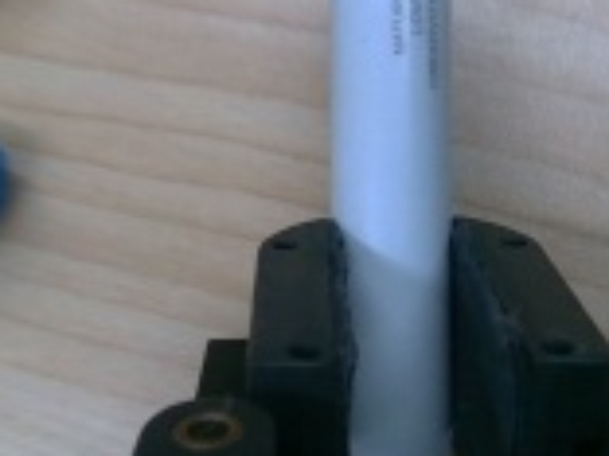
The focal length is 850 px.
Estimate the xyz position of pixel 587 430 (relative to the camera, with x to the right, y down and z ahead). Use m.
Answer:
(0.024, 0.017, 0.070)

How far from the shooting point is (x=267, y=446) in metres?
0.065

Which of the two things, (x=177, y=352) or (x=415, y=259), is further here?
(x=177, y=352)

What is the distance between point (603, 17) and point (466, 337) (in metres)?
0.063

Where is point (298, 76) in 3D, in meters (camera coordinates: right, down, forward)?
(-0.001, -0.023, 0.126)

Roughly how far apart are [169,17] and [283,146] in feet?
0.087

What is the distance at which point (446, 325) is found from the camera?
9.1cm

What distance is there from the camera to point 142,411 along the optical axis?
0.123 meters

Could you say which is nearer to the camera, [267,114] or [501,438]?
[501,438]

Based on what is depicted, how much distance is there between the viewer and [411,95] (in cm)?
9.0

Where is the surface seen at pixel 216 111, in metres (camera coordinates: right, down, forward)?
(-0.013, -0.017, 0.127)

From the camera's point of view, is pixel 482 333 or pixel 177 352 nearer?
pixel 482 333

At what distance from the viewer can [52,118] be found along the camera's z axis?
0.129 meters

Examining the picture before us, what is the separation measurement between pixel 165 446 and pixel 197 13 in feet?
0.264

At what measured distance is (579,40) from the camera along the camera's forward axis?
12.3 cm

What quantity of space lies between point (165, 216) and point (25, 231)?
0.070 feet

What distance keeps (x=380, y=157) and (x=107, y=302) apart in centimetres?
5.4

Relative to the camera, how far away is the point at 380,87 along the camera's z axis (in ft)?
0.296

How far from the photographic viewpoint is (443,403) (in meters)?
0.089

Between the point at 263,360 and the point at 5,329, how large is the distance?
0.069m

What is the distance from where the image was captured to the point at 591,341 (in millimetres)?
72
